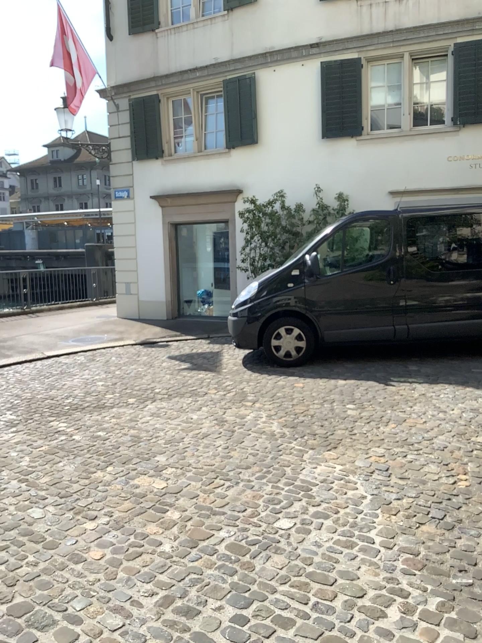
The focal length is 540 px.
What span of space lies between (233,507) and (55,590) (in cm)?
105

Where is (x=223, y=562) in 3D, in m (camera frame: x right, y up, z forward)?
(-0.09, -1.15, 2.54)

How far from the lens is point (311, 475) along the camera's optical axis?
349 centimetres

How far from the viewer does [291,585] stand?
235cm

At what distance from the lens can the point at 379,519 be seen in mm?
2871

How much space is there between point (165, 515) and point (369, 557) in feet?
3.78

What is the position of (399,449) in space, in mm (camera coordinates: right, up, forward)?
(1125, -930, 3846)

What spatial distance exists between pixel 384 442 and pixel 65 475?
2.30m

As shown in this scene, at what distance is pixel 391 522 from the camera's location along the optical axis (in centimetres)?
284

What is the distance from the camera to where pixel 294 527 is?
2832mm

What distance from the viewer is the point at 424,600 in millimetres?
2211

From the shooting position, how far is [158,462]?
151 inches

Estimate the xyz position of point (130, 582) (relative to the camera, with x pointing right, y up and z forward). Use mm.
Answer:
(-502, -1185, 2420)

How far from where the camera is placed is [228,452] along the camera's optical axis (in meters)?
3.95

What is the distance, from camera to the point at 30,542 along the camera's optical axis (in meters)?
2.83
